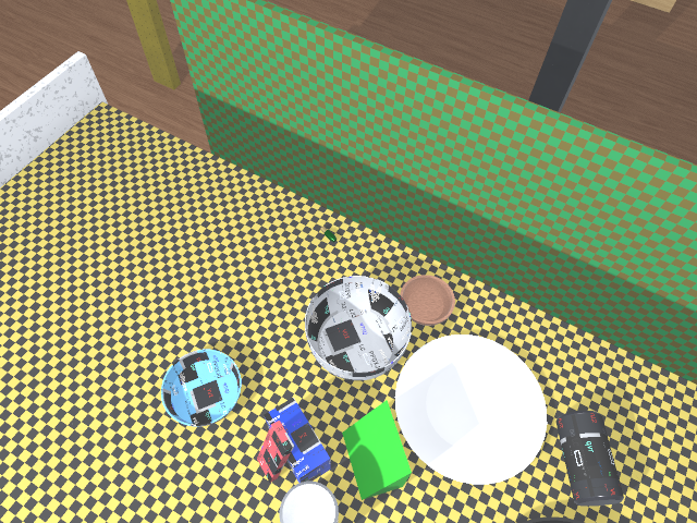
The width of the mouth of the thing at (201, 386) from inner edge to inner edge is 117 millimeters.
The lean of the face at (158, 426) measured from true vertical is 90°.
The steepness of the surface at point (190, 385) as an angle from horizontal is 0°.
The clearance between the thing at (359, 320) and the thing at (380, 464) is 53 millimeters.
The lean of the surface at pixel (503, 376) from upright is 72°.
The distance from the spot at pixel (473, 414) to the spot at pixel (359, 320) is 238 millimeters.
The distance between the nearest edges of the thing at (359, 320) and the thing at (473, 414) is 16 millimeters.
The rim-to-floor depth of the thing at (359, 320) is 78 millimeters.
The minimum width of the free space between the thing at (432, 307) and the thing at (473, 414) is 23 millimeters.
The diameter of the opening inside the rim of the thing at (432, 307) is 86 millimeters.
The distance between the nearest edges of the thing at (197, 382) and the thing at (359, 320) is 116 millimeters.
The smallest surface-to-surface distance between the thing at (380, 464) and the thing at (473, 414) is 21 millimeters.
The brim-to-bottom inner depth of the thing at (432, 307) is 22 millimeters.
